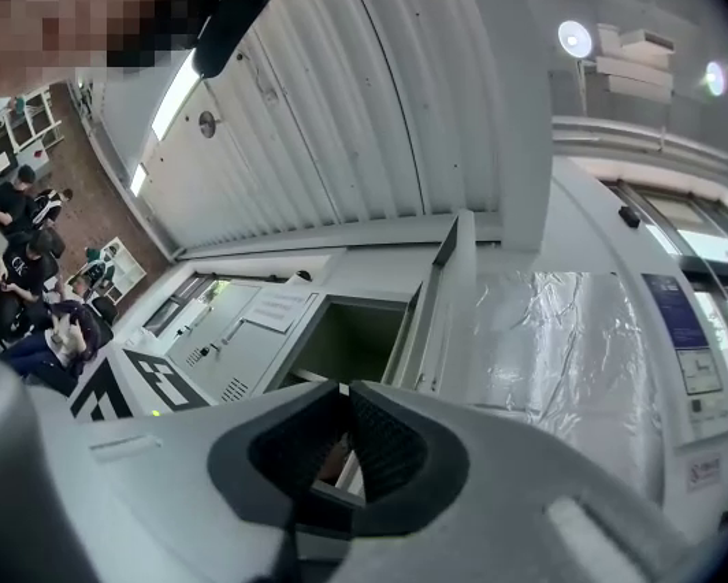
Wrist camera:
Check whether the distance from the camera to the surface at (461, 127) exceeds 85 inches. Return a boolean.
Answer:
False
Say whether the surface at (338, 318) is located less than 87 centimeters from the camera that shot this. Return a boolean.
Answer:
True
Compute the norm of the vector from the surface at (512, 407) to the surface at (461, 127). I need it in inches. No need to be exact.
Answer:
I get 50 inches.
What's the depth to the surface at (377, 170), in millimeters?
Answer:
The surface at (377, 170) sits about 1260 millimeters away.
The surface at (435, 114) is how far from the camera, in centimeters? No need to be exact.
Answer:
It's roughly 89 centimeters from the lens.
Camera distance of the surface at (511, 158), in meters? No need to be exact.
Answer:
Close to 0.74 meters.
